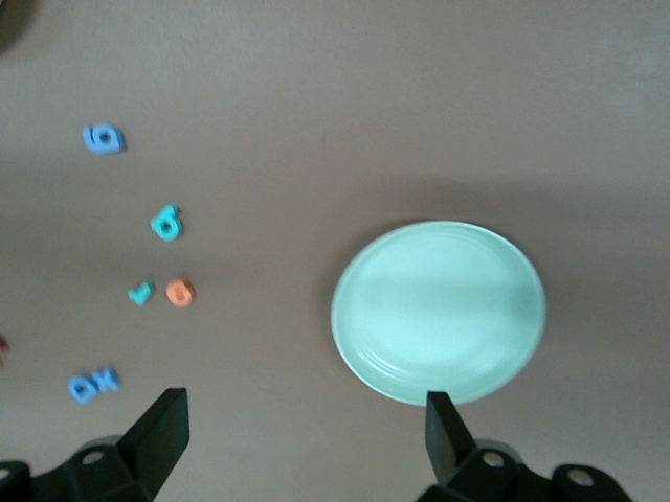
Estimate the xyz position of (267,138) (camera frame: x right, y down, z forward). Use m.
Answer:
(-0.063, -0.103, 0.365)

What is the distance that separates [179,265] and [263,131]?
0.164 metres

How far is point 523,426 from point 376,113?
0.375m

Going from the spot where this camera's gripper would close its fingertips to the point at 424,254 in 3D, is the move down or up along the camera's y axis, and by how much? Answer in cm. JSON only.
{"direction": "up", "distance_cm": 5.8}

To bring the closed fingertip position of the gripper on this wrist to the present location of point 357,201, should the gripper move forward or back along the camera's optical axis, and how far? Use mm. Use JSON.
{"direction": "forward", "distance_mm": 214}

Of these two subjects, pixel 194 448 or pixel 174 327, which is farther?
pixel 194 448

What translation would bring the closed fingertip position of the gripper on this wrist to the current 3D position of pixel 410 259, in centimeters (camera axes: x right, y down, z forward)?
(8.1, -5.3, 22.3)

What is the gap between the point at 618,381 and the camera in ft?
1.382

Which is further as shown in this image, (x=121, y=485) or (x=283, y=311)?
(x=283, y=311)

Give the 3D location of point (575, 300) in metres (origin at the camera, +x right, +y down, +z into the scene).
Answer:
(0.233, 0.047, 0.395)

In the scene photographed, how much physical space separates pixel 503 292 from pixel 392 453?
0.786ft

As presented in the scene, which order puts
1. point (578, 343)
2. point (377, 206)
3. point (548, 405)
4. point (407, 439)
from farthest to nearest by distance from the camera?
point (407, 439) → point (548, 405) → point (578, 343) → point (377, 206)

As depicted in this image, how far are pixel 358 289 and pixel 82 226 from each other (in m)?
0.289

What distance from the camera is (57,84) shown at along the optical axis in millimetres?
364

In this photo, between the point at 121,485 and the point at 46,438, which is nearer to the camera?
the point at 121,485

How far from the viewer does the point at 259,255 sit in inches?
15.96

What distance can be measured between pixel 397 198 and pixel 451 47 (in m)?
0.132

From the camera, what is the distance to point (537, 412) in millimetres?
442

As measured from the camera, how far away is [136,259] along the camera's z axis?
419 mm

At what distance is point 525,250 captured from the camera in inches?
15.03

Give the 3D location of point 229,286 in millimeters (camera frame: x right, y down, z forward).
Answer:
(-112, 35, 420)

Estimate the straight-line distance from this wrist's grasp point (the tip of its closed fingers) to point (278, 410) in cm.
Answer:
33.6

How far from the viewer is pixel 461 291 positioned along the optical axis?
0.395 m

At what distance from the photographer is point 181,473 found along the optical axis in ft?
1.708

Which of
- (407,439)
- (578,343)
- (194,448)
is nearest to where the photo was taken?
(578,343)

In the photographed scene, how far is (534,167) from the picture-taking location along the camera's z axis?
1.166ft

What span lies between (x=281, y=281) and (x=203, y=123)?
167 mm
